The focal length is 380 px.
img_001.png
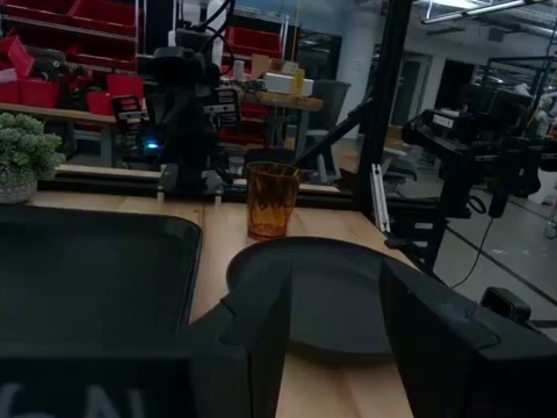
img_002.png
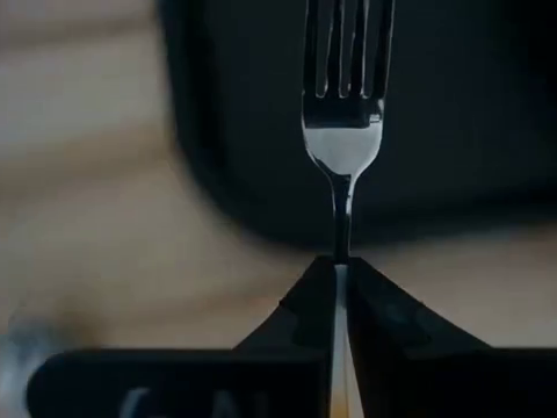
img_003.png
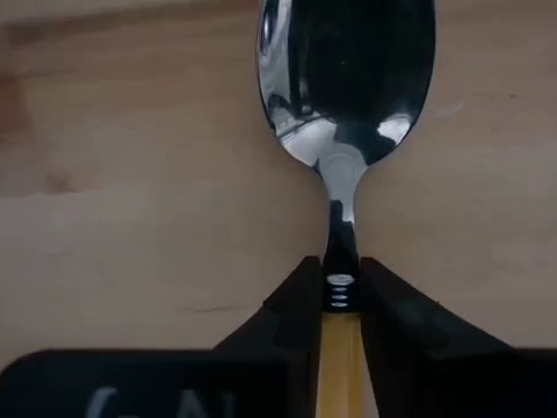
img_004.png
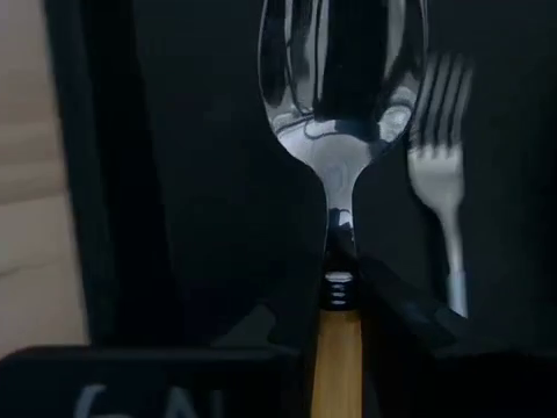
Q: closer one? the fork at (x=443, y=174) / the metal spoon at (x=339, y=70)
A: The metal spoon.
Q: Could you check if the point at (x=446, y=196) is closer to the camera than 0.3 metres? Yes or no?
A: Yes.
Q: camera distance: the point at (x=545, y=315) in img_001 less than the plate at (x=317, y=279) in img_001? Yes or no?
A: No.
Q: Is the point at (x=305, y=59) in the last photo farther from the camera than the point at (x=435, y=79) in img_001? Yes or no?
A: No.
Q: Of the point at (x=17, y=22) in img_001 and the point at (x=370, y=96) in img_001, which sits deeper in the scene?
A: The point at (x=17, y=22) in img_001.
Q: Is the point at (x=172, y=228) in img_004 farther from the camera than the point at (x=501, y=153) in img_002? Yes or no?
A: No.
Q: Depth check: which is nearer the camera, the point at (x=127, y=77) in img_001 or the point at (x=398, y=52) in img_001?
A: The point at (x=398, y=52) in img_001.
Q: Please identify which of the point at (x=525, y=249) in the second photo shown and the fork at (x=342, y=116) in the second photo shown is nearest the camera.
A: The fork at (x=342, y=116) in the second photo shown.
